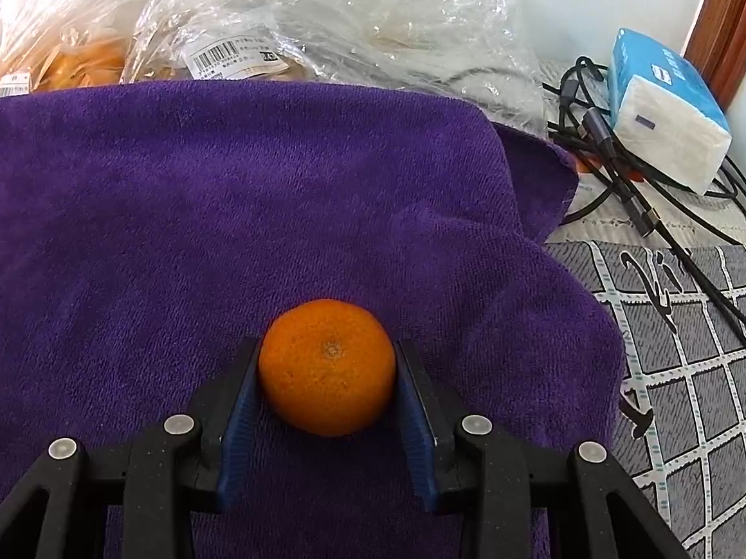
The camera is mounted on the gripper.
**Question:** Is the strip of image to the left of the purple towel seen at (139, 227) narrower than the strip to its right?
**Answer:** yes

**Question:** Of the two upright gridlines in a rule-of-thirds overlay, which one, left or right, is more distant from the purple towel seen at (139, 227)?
**Answer:** right

